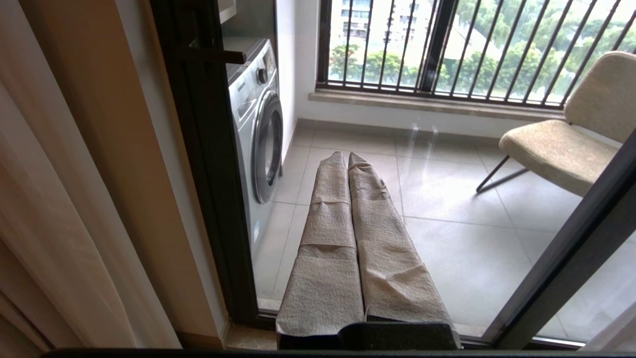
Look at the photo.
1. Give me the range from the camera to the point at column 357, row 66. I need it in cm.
215.3 cm
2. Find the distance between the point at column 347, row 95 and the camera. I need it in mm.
2185 mm
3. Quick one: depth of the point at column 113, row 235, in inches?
27.1 in
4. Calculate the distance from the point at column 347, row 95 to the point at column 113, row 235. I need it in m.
1.775 m
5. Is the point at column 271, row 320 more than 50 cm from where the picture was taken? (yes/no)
yes
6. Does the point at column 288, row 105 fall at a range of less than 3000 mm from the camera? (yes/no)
yes
